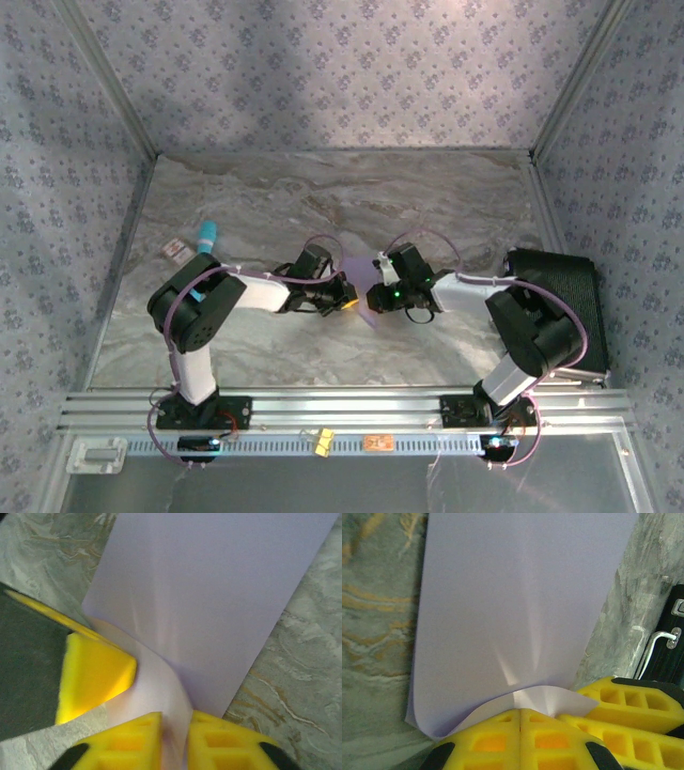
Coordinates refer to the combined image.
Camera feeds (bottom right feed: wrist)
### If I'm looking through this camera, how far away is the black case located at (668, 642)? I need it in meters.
0.341 m

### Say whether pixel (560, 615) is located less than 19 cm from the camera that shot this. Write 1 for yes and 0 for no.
1

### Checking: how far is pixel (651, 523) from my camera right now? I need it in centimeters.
15.4 cm

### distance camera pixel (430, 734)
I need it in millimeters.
60 mm

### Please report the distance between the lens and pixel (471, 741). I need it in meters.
0.065 m

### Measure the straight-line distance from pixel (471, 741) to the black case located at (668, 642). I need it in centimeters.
38.3 cm

